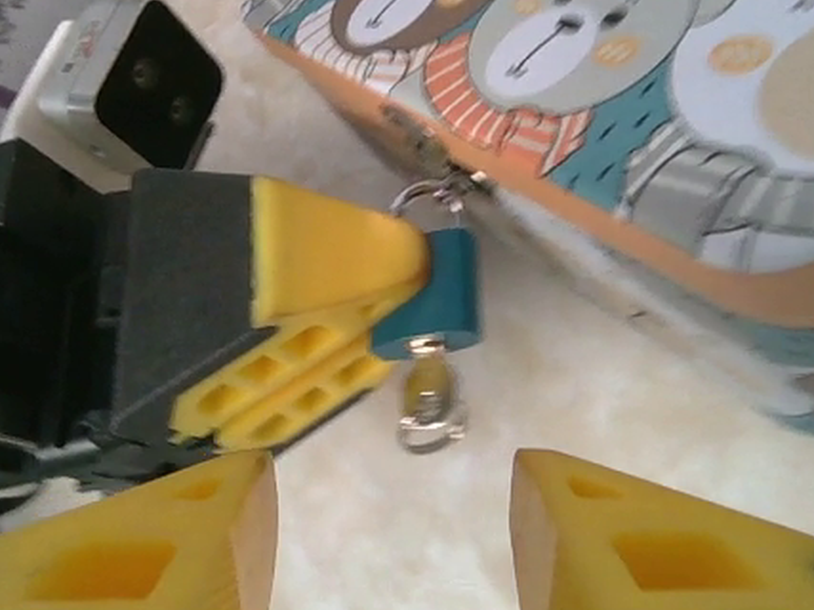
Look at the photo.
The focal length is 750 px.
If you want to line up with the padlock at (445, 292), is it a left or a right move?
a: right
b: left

a

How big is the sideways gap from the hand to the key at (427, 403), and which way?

7 mm to the right

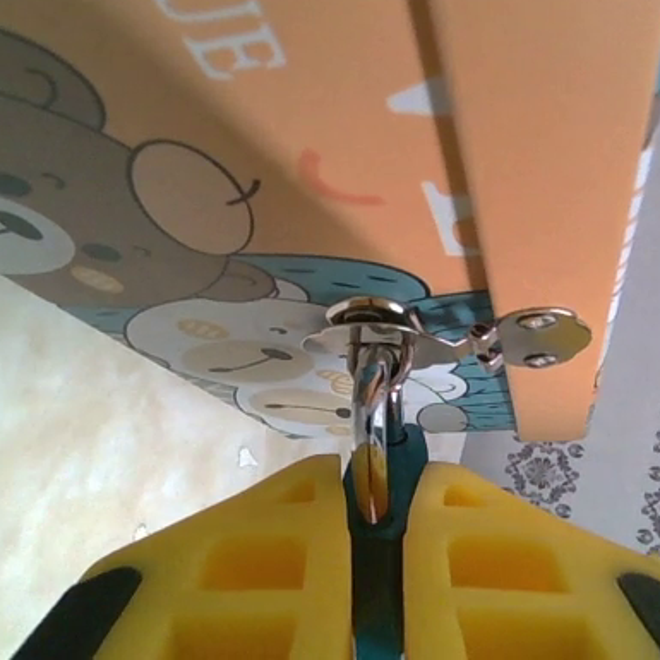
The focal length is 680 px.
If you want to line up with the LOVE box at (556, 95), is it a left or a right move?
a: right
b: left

a

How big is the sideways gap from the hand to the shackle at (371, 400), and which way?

1 mm to the left

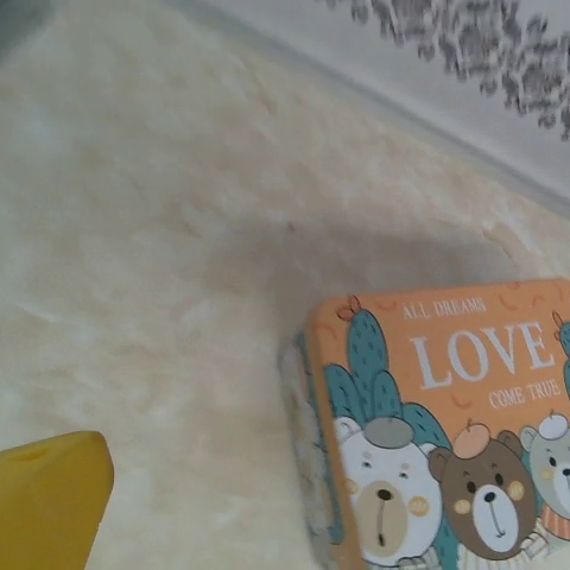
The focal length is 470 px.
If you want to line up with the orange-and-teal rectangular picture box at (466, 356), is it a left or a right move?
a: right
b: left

a

